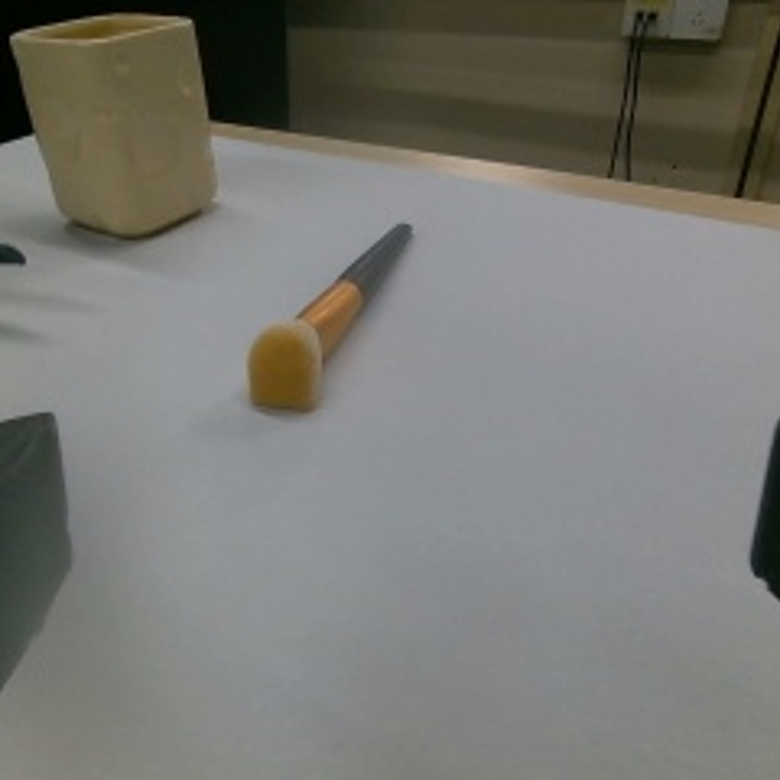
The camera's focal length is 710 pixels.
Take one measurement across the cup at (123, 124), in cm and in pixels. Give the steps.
True size: about 9.5 cm
Opposite edges: (41, 140), (207, 109)
Size in pixels = sqrt((207 - 41)^2 + (140 - 109)^2) = 169 px
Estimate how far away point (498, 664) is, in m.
0.175
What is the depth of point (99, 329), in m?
0.327
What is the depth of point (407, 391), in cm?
27.3
